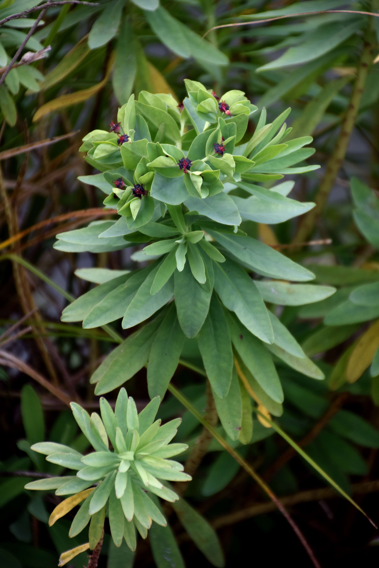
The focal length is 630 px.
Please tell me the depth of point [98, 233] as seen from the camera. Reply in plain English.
That's 32.8 cm.

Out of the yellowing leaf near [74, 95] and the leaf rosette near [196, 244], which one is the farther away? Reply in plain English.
The yellowing leaf is farther.

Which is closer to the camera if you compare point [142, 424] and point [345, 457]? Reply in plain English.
That would be point [142, 424].

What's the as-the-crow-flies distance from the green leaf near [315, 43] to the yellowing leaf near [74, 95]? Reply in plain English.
About 16.3 cm.

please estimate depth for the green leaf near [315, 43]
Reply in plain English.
That's 41.9 cm.

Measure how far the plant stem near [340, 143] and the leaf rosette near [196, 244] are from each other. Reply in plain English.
roughly 18.9 cm

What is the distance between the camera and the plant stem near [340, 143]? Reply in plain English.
45.3 cm or so.

